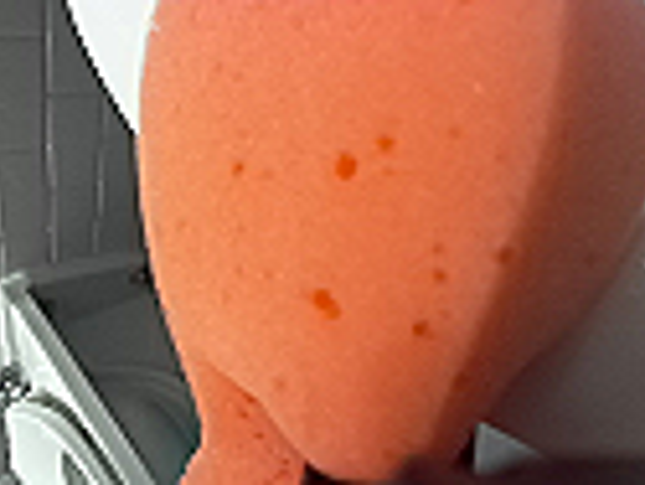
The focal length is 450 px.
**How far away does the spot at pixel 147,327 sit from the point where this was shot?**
36in

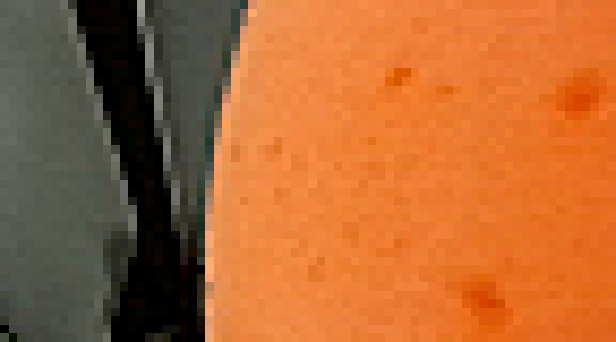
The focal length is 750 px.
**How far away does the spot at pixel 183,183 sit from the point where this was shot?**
18in

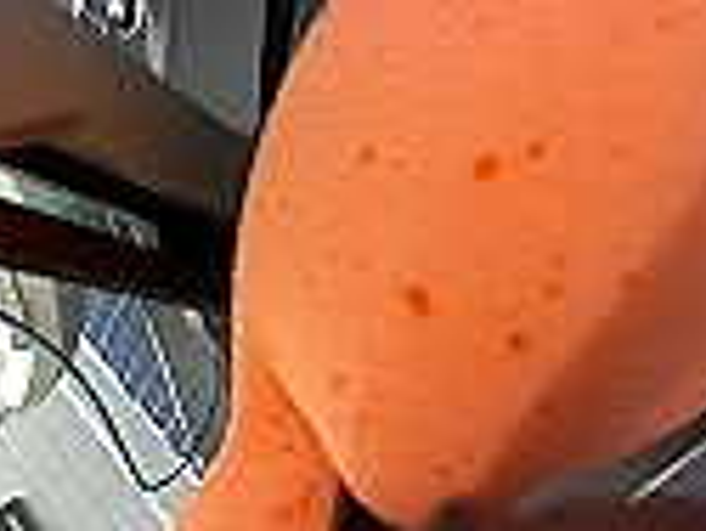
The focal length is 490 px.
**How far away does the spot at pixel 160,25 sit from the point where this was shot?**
19in

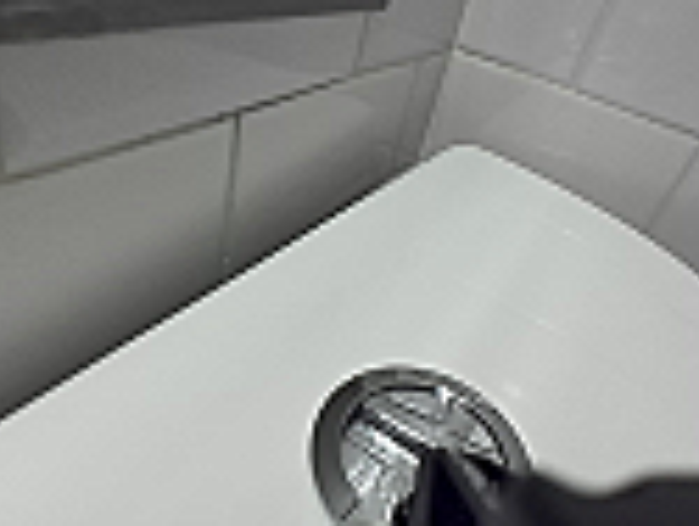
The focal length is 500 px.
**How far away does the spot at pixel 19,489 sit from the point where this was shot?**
5in

